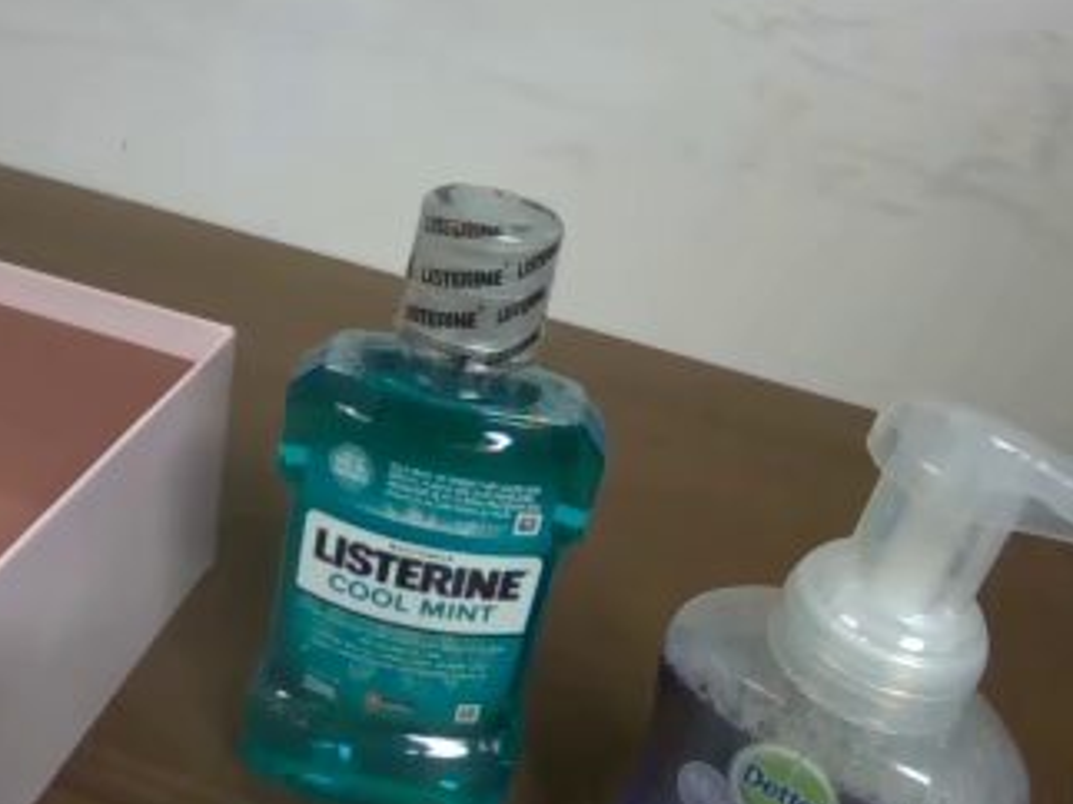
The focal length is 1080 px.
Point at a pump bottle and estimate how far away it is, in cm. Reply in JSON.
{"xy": [825, 795], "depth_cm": 22.0}
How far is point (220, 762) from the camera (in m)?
0.308
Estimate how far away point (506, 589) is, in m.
0.259
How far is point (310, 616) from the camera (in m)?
0.270
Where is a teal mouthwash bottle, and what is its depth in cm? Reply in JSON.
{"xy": [443, 436], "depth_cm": 23.8}
